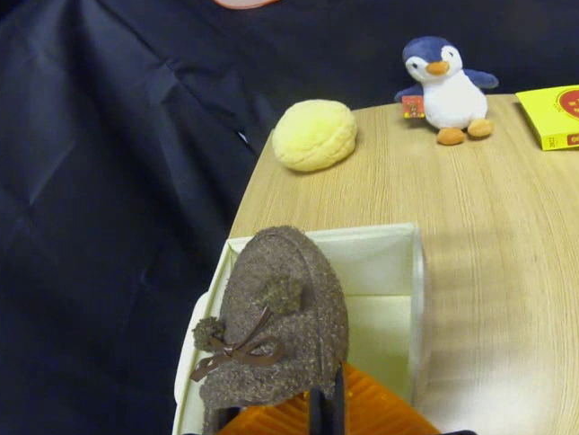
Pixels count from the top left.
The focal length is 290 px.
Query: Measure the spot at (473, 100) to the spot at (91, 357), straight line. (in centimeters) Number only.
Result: 100.3
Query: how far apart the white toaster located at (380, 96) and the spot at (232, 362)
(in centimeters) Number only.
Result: Not in frame
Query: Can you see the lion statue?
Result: No
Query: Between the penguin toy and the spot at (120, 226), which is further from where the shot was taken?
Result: spot at (120, 226)
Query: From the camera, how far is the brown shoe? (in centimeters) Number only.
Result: 13.2
